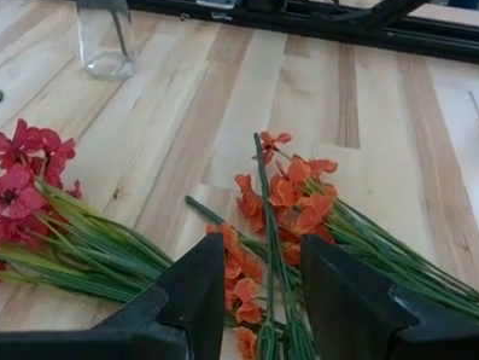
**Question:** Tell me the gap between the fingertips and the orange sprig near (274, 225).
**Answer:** 15.8 cm.

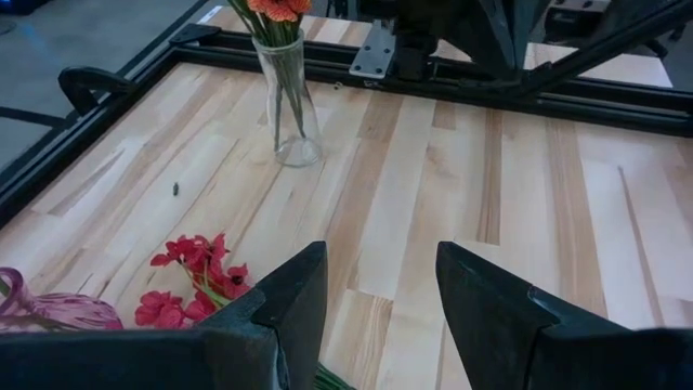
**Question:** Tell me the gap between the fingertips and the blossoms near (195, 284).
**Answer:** 23.0 cm.

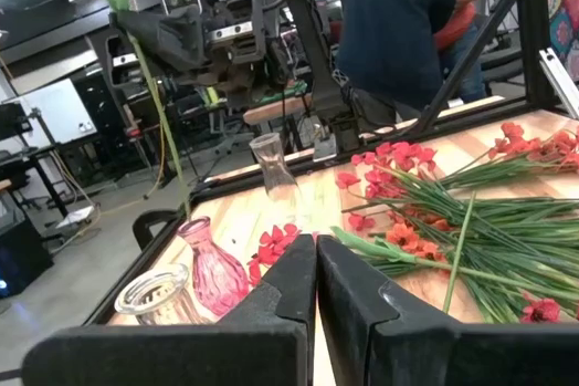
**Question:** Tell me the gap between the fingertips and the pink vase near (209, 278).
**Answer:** 29.9 cm.

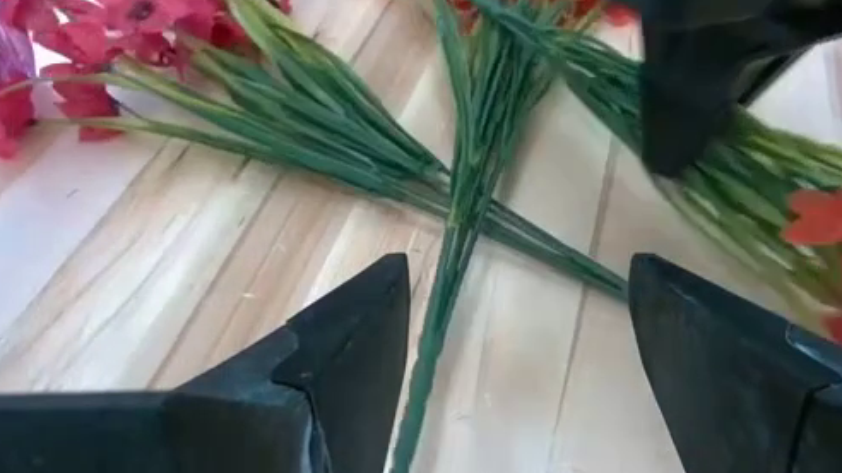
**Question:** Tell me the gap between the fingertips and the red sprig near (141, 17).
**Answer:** 19.1 cm.

